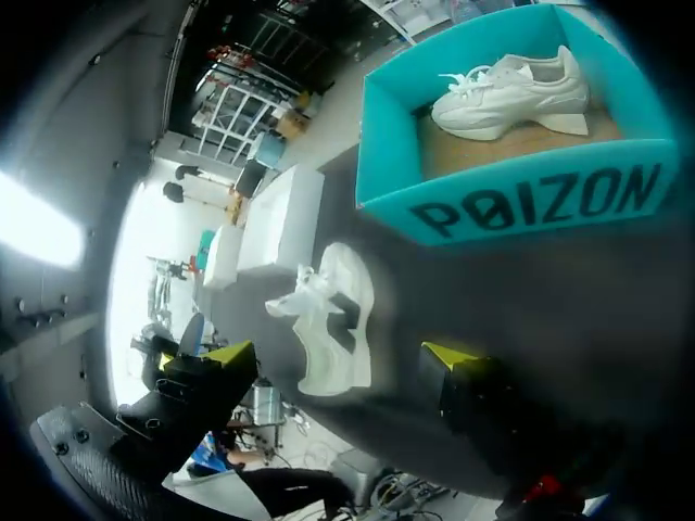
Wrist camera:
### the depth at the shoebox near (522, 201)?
16.4 centimeters

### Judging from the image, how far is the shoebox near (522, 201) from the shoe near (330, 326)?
32.1 centimeters

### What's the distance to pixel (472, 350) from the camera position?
25.5 centimeters

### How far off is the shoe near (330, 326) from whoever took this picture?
36.3 centimeters

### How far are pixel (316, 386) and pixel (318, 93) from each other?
381.9 centimeters

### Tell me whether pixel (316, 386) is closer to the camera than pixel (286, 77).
yep

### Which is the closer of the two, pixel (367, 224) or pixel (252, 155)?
pixel (367, 224)

